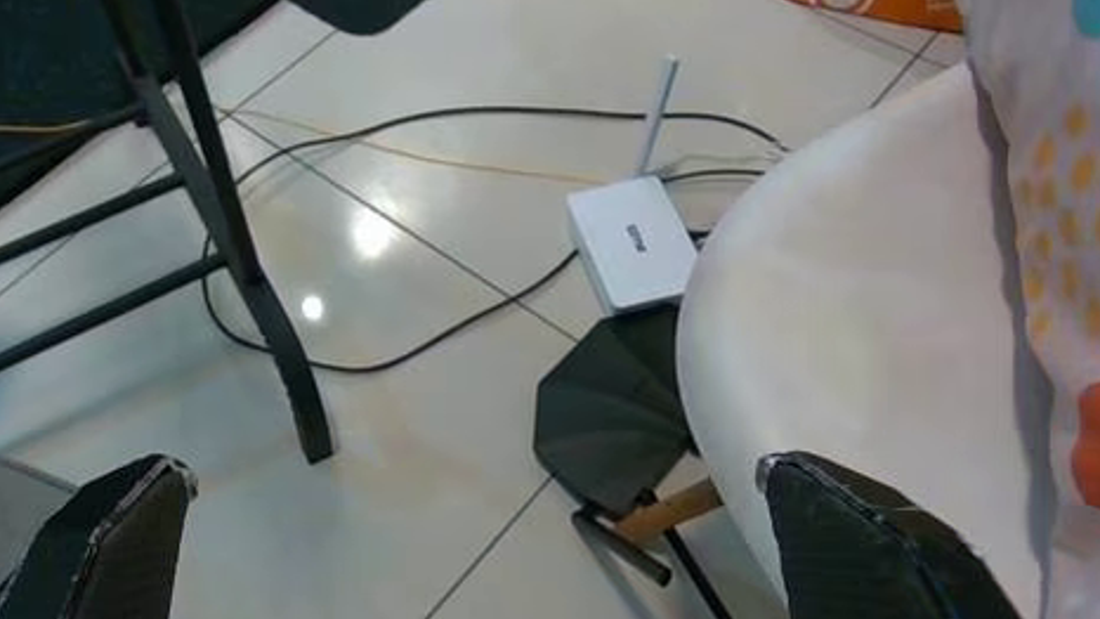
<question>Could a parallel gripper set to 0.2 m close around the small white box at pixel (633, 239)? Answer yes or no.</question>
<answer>Yes.</answer>
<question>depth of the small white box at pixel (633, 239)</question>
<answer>0.958 m.</answer>
